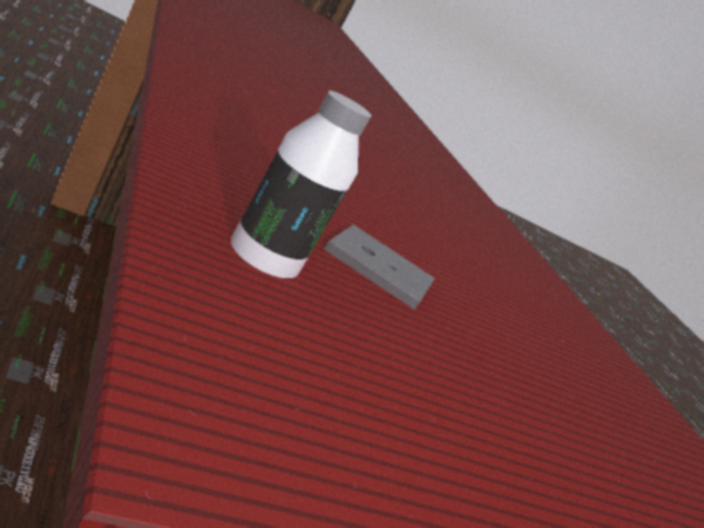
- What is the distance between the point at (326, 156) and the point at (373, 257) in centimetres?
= 14.6
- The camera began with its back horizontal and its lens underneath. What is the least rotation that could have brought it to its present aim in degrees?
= 70
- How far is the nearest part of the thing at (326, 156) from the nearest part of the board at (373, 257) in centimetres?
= 4.8
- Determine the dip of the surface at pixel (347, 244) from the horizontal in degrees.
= 1
